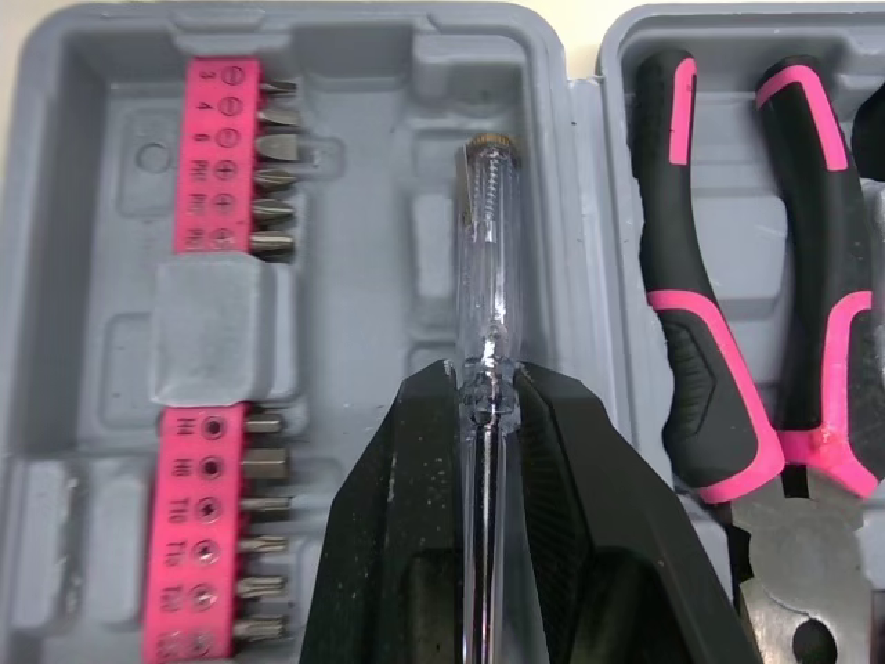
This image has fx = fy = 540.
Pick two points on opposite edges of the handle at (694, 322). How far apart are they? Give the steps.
Real span ≈ 9.9 cm
Endpoints: (638, 71), (734, 497)
Span in the image = √((734 - 638)² + (497 - 71)²) = 437 px
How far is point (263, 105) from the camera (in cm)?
12.4
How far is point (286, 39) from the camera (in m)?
0.120
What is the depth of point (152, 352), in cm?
10.7
